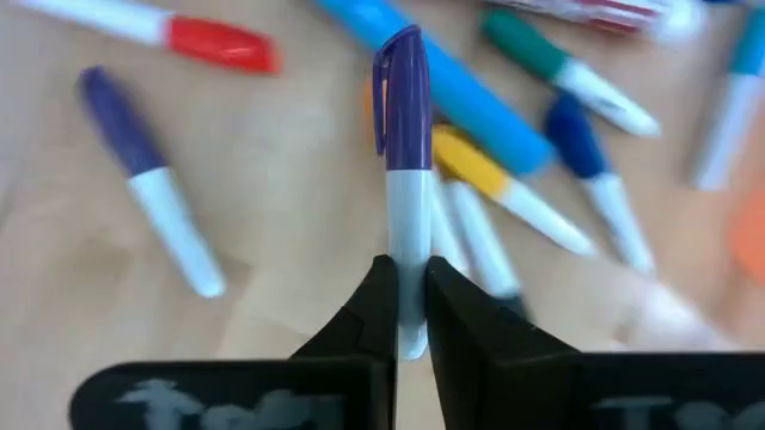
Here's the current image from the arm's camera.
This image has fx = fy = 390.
Question: With x increasing rightward, is the step dx from the image centre to the red cap located at (230, 47) positive?
[A] yes
[B] no
Answer: [B]

Question: Rotate this picture by 180°. Which side is the purple cap located at (404, 120) on relative to the red cap located at (230, 47), right or left?
[A] left
[B] right
Answer: [A]

Question: If a scanner bar swept this photo starting at its right side, which would it pass over later, the purple-capped white marker located at (123, 127) or the fat light-blue marker located at (479, 114)?
[A] the fat light-blue marker
[B] the purple-capped white marker
Answer: [B]

Question: Measuring each object's horizontal distance from the right edge of the image, which is farther, the purple-capped white marker located at (123, 127) or the purple cap located at (404, 120)?
[A] the purple-capped white marker
[B] the purple cap
Answer: [A]

